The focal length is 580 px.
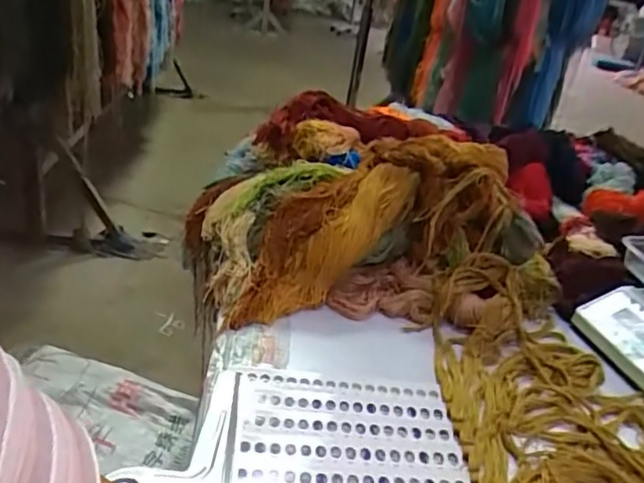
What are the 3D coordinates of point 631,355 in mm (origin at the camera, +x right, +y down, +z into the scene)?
(358, 132, 667)

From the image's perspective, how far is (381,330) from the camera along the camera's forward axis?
69.5 centimetres

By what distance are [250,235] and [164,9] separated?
2004 mm

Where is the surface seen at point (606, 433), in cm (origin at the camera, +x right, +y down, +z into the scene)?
(28.3, 19.1, 57.6)

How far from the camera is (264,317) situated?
66.4 cm

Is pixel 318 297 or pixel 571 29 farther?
pixel 571 29

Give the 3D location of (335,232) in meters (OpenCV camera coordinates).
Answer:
(0.017, -0.011, 0.704)

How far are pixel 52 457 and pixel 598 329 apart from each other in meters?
0.641

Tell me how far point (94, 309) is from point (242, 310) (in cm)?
123.8

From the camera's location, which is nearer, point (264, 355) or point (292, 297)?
point (264, 355)

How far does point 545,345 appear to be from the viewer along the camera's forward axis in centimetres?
70.0

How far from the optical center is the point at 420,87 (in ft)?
7.147

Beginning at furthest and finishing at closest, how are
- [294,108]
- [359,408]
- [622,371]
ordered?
[294,108], [622,371], [359,408]

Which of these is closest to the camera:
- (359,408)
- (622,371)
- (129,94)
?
(359,408)

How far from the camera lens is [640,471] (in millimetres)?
540

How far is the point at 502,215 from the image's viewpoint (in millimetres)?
717

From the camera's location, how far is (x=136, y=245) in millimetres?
1864

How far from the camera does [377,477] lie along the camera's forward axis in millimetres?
497

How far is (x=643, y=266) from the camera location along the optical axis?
2.542 ft

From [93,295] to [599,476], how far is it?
5.176 ft

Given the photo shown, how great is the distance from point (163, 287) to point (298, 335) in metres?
1.150

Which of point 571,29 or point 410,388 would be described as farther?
point 571,29

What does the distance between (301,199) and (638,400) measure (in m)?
0.438
